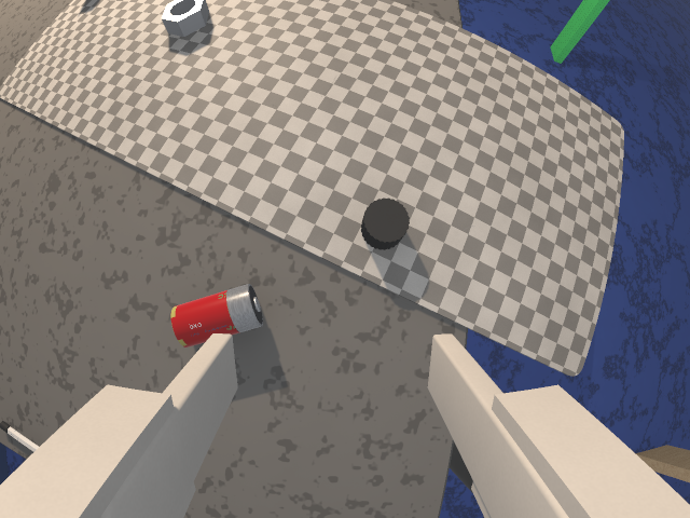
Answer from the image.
> How far into the scene is the nut at pixel (187, 21), counting from the camera in inches?
about 9.4 inches
> How far into the scene is the battery at pixel (217, 315), counting from the camera in inches?
about 7.3 inches
> How far into the scene is the spot at (631, 366), counting from the camera in inches?
about 41.3 inches
> How far into the scene is the spot at (237, 137), counting from the camera in inches?
about 9.1 inches
> How far into the scene is the cap at pixel (384, 223), counting from the camera in inches?
about 8.0 inches
